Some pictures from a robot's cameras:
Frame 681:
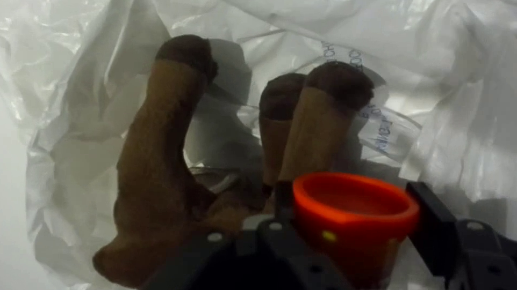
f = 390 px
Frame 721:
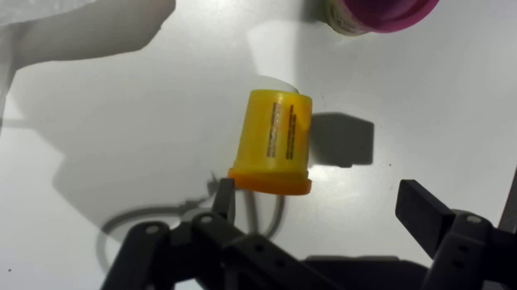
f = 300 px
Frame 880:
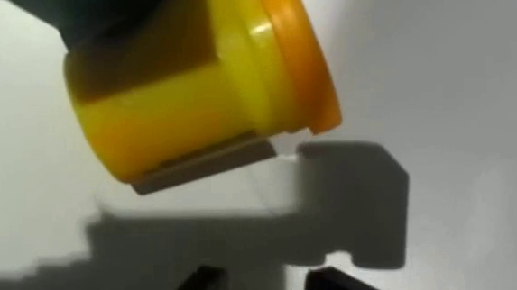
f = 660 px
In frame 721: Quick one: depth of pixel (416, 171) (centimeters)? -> Somewhere near 21 centimeters.
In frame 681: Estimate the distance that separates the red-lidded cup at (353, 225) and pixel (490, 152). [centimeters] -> Around 8 centimeters.
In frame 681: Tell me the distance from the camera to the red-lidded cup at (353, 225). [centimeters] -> It's about 13 centimeters away.
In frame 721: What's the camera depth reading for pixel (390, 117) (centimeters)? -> I'd say 20 centimeters.
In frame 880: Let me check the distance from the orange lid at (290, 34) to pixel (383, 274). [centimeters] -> I get 9 centimeters.
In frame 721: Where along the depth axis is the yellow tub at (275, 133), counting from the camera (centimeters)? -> Approximately 17 centimeters.
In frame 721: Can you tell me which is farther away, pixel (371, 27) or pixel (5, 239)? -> Farther: pixel (5, 239)
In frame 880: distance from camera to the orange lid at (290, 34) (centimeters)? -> Somewhere near 14 centimeters.
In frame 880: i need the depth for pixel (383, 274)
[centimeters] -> The camera is 20 centimeters from pixel (383, 274).
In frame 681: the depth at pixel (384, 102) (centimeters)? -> Around 19 centimeters.
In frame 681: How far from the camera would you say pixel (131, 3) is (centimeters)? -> Approximately 21 centimeters.
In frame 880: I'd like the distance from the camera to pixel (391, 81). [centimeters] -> 20 centimeters.
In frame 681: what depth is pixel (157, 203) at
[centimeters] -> 18 centimeters, roughly.
